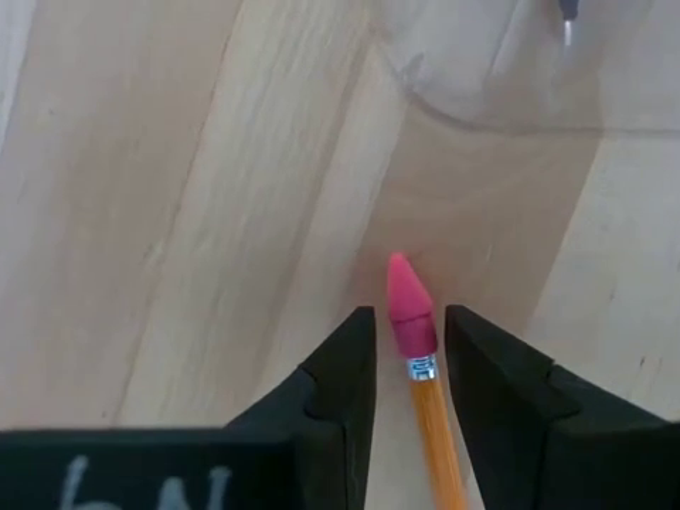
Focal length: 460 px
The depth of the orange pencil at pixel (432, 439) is eleven centimetres.
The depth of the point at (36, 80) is twelve centimetres.
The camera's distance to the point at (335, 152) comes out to eleven centimetres.
